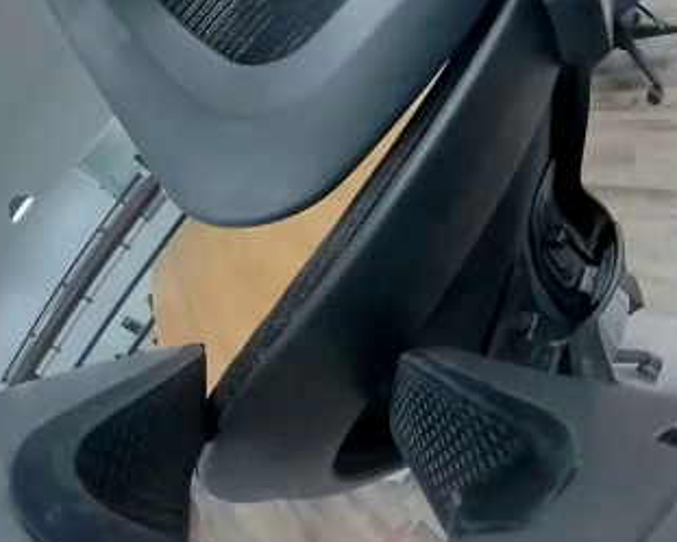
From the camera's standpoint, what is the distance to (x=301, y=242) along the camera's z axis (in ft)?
2.125

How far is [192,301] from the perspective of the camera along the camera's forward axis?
86.3 cm

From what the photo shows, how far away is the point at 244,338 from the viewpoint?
0.612 metres

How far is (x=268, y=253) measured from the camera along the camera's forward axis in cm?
71.8
